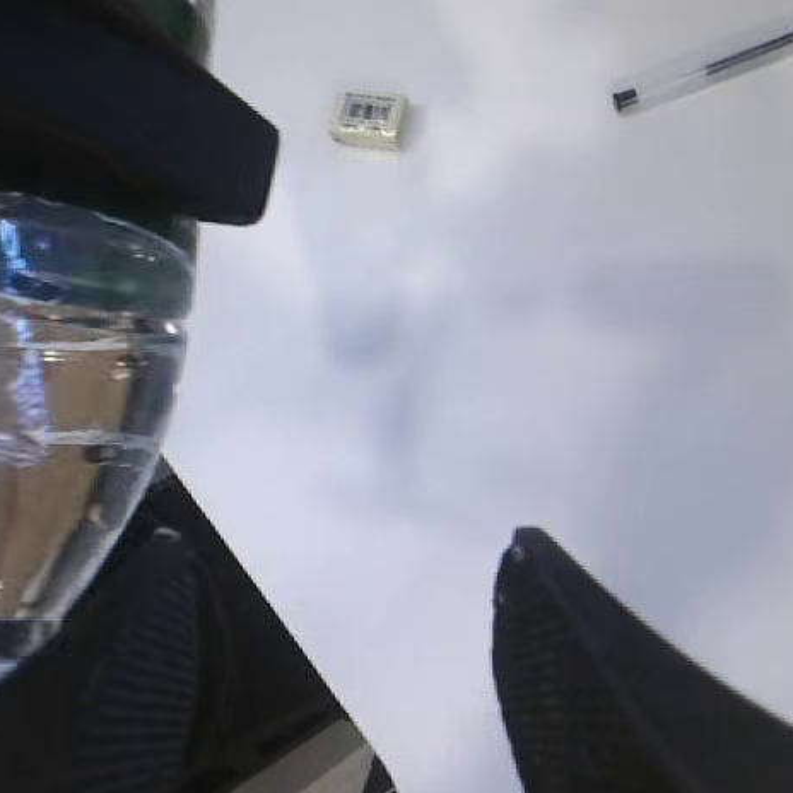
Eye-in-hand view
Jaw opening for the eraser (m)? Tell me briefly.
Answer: Measured across, the eraser comes to 0.025 m.
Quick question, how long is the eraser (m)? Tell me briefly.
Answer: Along its longest axis, the eraser measures 0.035 m.
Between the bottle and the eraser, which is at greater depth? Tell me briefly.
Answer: Looking at the bottle and the eraser, the one further back is the eraser.
